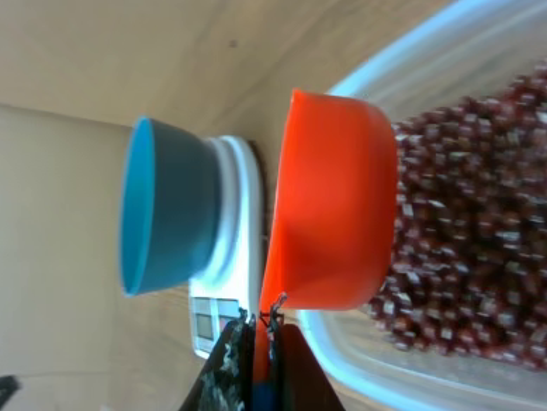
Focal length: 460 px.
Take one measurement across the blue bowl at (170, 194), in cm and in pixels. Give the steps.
Actual size ≈ 13.9 cm
Opposite edges: (166, 288), (174, 128)
Apparent size = √((174 − 166)² + (288 − 128)²) = 160 px
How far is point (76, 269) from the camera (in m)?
1.120
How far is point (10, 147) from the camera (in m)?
1.075
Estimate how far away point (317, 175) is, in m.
0.108
